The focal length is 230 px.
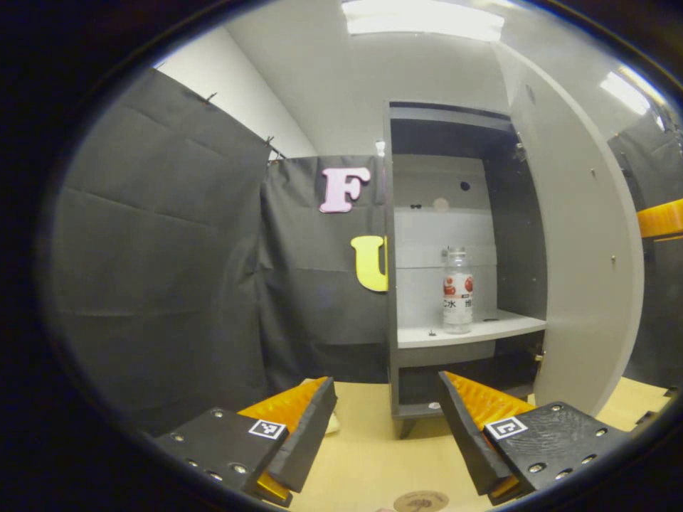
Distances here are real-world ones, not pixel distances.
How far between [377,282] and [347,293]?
0.160m

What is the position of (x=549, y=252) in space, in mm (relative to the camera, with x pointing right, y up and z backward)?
(453, 12, -345)

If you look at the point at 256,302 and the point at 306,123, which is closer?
the point at 256,302

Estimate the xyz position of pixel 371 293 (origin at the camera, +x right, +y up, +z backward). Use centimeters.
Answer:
(13.7, -19.6, -102.9)

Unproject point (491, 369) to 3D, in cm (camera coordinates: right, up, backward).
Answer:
(41.6, -37.9, -47.1)

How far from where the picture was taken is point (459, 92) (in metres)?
1.757

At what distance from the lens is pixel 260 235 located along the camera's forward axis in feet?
3.874

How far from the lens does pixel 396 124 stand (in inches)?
20.50

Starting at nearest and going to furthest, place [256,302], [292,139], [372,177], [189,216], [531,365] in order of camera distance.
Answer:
[531,365], [189,216], [256,302], [372,177], [292,139]

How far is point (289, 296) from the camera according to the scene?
1062mm

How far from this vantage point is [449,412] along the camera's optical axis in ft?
0.301

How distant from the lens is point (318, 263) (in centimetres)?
114.7

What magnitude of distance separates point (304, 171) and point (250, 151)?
39.7cm

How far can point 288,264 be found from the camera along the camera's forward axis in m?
1.138

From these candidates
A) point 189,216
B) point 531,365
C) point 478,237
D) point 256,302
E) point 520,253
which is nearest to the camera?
point 531,365

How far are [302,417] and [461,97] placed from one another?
3225mm

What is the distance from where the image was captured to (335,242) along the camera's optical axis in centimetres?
118.7

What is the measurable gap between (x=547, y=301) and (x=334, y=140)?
357.6 centimetres

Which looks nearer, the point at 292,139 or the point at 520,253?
the point at 520,253

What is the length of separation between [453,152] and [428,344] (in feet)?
2.316

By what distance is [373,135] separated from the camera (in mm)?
2934

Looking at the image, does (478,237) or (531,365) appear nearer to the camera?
(531,365)

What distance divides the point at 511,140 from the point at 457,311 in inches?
22.61
